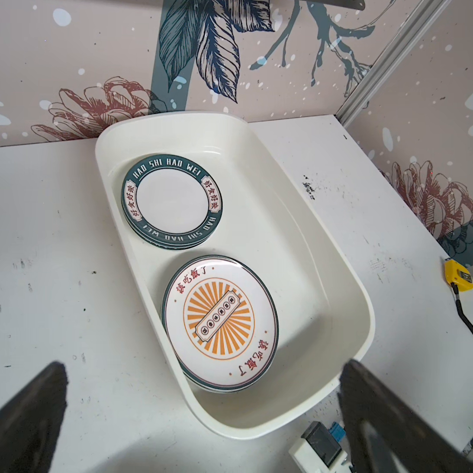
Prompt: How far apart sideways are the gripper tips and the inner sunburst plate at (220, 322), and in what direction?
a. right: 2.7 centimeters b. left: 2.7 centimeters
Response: a

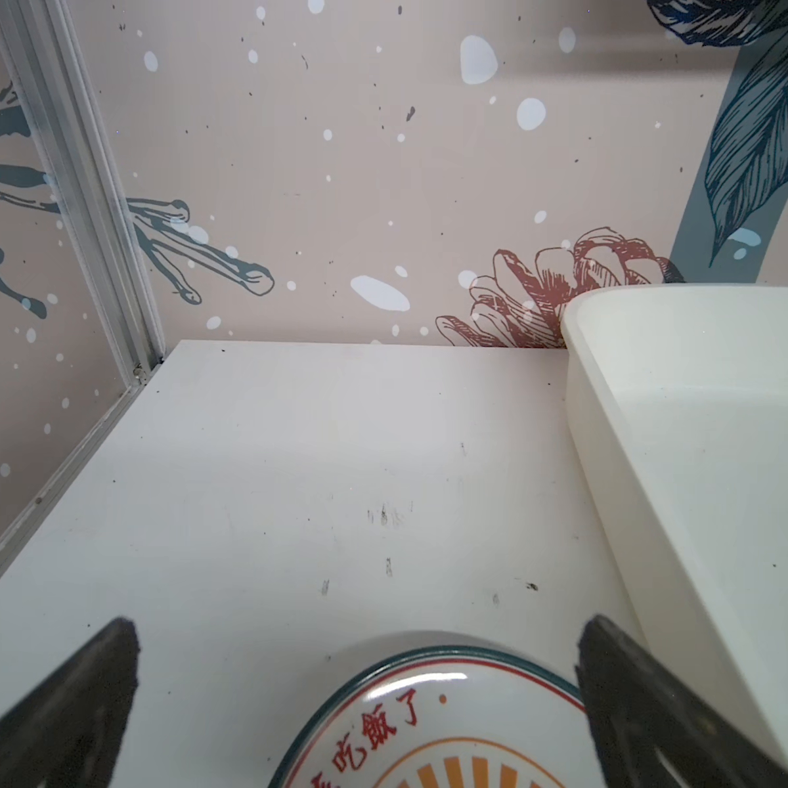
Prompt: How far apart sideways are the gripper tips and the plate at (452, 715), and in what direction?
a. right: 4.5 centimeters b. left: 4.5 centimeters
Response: a

